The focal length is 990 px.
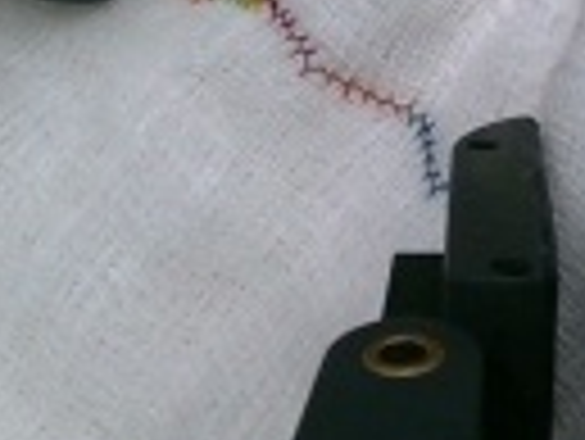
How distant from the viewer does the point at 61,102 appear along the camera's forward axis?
14.5 cm

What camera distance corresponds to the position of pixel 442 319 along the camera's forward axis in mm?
75

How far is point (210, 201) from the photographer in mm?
126

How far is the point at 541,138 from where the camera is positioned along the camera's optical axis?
99mm

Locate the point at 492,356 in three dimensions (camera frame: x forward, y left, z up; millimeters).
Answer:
(74, -15, -10)

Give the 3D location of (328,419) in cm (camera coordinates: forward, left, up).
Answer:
(6.3, -0.3, -1.2)

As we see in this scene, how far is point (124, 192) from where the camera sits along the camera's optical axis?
0.427ft

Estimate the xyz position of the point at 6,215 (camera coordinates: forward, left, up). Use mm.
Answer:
(135, 35, 1)

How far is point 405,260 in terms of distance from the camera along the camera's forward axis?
3.50 inches

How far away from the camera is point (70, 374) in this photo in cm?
12.1

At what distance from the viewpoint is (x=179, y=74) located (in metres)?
0.141

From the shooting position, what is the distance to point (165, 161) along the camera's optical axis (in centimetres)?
13.1

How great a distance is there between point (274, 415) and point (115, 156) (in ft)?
0.139
